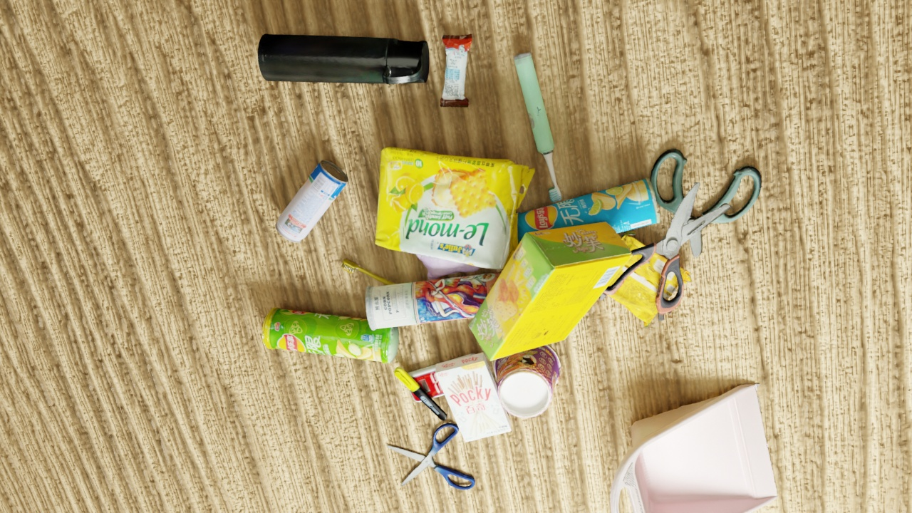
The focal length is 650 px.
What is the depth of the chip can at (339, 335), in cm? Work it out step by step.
Opposite edges: (263, 327), (398, 343)
True span parallel to the image plane ~ 22.8 cm
Apparent span = sqrt((398 - 263)**2 + (343 - 327)**2) = 136 px
Depth = focal length * true span / apparent span = 650 * 22.8 / 136 = 109.0 cm
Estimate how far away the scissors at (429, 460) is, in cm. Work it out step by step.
Opposite edges: (388, 448), (456, 424)
True span parallel to the image plane ~ 12.7 cm
Apparent span = sqrt((456 - 388)**2 + (448 - 424)**2) = 72 px
Depth = focal length * true span / apparent span = 650 * 12.7 / 72 = 114.7 cm
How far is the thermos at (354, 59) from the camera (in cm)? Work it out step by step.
Opposite edges: (258, 57), (429, 62)
True span parallel to the image plane ~ 25.0 cm
Apparent span = sqrt((429 - 258)**2 + (62 - 57)**2) = 171 px
Depth = focal length * true span / apparent span = 650 * 25.0 / 171 = 95.0 cm
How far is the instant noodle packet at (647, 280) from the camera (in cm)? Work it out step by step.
Opposite edges: (624, 242), (689, 272)
True span parallel to the image plane ~ 11.0 cm
Apparent span = sqrt((689 - 624)**2 + (272 - 242)**2) = 72 px
Depth = focal length * true span / apparent span = 650 * 11.0 / 72 = 99.3 cm
